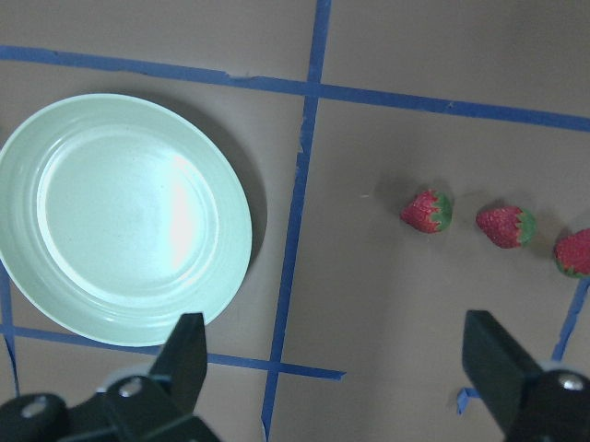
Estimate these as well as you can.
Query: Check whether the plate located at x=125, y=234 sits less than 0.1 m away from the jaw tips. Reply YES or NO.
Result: NO
